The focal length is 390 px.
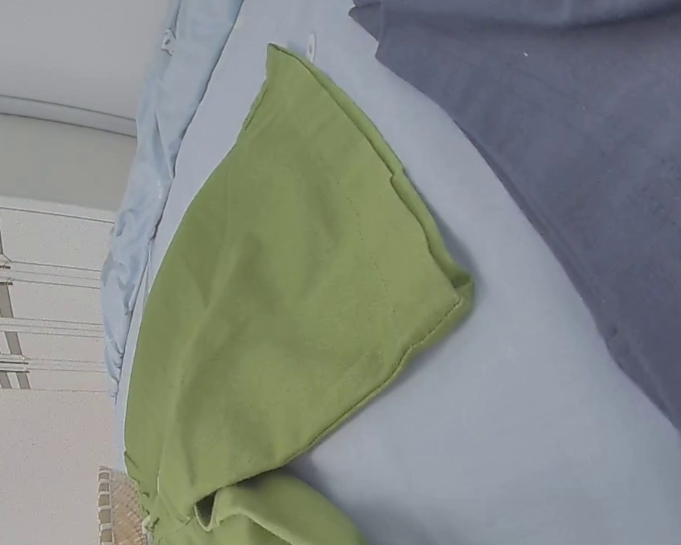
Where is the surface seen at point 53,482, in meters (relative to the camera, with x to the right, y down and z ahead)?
(-1.970, 1.283, 2.011)

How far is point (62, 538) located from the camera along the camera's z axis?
1.964 meters

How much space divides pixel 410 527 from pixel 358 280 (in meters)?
0.084

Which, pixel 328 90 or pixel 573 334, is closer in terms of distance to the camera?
pixel 573 334

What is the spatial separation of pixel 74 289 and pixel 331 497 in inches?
70.14

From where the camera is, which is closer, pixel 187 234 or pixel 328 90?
pixel 328 90

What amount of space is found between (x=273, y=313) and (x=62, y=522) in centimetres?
309.5

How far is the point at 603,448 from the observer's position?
2.58 inches

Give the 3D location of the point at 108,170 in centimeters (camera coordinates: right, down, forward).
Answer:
(-87.9, -42.3, 140.0)

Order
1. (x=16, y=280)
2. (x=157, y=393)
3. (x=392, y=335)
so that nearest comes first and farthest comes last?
(x=392, y=335)
(x=157, y=393)
(x=16, y=280)

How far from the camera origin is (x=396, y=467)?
4.44 inches

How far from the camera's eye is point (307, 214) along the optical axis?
18.0 cm

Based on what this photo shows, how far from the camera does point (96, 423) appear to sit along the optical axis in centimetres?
222.9

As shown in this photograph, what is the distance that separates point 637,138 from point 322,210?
0.405ft

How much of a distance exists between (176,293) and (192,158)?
0.924 feet

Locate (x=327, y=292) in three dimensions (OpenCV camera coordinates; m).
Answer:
(-0.005, 0.008, 0.154)

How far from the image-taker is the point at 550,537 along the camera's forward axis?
68mm

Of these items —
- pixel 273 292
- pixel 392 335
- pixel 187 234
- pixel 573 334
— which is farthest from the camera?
pixel 187 234

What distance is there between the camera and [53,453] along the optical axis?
2.037 m

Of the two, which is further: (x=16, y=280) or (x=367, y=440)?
(x=16, y=280)

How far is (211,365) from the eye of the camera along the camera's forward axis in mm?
195

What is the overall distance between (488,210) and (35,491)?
10.168ft

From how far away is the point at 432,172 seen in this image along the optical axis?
12.8cm
